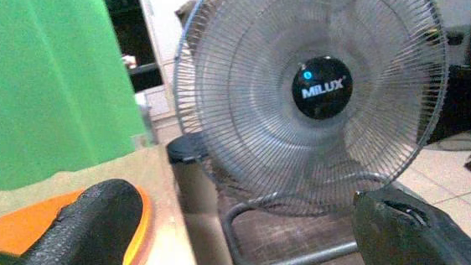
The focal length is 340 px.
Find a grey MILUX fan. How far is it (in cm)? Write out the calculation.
Location: (311, 70)
Opposite edges: (174, 92), (444, 92)
Span in pixels = 444 - 174 = 270 px
Physical span ≈ 39.1 cm
Distance = focal length · physical span / span in pixels = 340 · 39.1 / 270 = 49.2 cm
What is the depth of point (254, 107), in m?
0.498
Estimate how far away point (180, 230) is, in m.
0.314
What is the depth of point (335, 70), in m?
0.483
